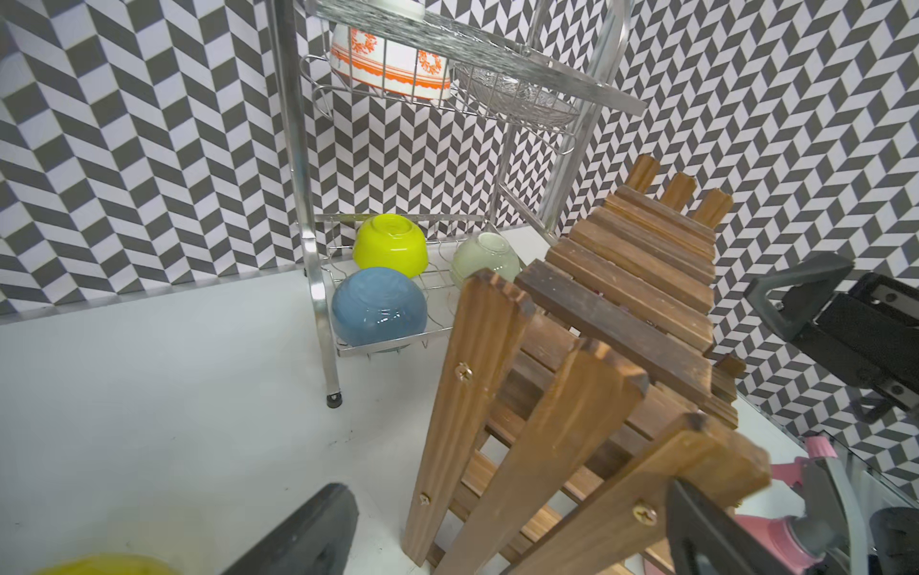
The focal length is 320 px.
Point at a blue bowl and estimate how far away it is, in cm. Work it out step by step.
Location: (378, 300)
Endpoints: (370, 268), (384, 340)
Apparent span = √((384 - 370)² + (340 - 268)²) = 73 px
True span ≈ 8.5 cm
Distance from the camera = focal length · true span / apparent span = 320 · 8.5 / 73 = 37.3 cm
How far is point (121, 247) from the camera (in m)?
0.382
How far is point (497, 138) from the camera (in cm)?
63.4
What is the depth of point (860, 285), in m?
0.242
